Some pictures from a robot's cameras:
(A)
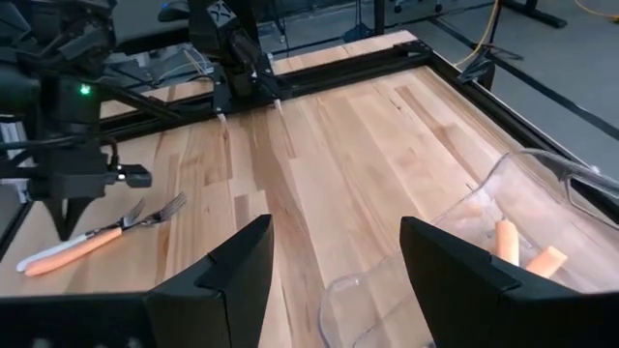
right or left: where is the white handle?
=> left
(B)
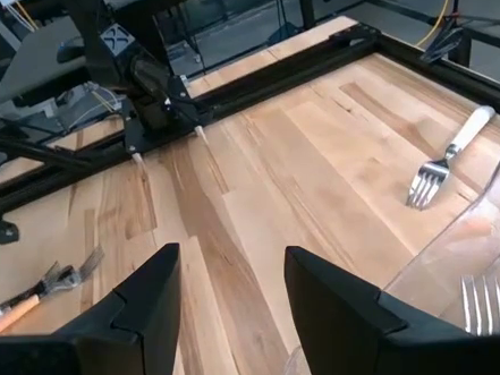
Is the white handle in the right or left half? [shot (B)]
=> right
